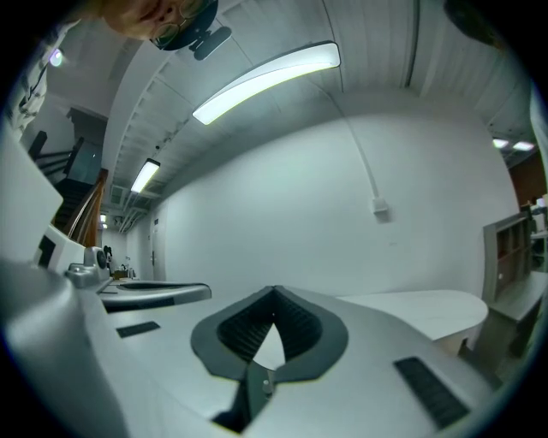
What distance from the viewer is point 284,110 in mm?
1170

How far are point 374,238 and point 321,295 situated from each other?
52.6cm

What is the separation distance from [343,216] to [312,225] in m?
0.227

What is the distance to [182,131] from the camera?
1205 mm

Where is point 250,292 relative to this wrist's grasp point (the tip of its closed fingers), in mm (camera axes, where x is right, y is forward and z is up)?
(-207, 924, -584)

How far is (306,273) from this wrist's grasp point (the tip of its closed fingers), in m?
0.858

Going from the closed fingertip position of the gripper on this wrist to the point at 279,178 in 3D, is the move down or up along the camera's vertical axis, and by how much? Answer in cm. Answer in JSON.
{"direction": "up", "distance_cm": 41.1}

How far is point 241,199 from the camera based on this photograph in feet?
3.967

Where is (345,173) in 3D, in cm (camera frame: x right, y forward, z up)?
(51.6, 84.5, 34.5)

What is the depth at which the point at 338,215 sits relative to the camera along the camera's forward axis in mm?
832

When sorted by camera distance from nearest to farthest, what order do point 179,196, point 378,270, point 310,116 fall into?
point 378,270 < point 310,116 < point 179,196

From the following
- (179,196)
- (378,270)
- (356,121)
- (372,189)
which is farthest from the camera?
(179,196)

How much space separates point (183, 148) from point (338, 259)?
7.434 ft

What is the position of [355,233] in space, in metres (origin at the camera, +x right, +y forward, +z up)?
(0.533, 0.769, -0.085)

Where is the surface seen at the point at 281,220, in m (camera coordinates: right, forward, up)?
(0.050, 1.007, 0.000)

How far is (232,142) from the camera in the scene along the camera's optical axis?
143.2 cm

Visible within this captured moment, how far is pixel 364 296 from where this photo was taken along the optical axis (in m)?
0.664

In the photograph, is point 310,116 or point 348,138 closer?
point 348,138

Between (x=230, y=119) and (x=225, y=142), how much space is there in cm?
34.2

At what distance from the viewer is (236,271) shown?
44.14 inches

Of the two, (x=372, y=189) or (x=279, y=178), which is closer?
(x=372, y=189)

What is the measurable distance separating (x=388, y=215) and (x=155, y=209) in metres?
3.929

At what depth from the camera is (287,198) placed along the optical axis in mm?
1013

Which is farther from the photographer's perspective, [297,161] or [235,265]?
[235,265]

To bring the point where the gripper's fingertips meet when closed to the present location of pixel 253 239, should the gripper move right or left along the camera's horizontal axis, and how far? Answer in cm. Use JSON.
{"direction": "left", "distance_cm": 17.3}

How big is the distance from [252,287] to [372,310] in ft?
2.935

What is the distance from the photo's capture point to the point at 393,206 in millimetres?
678
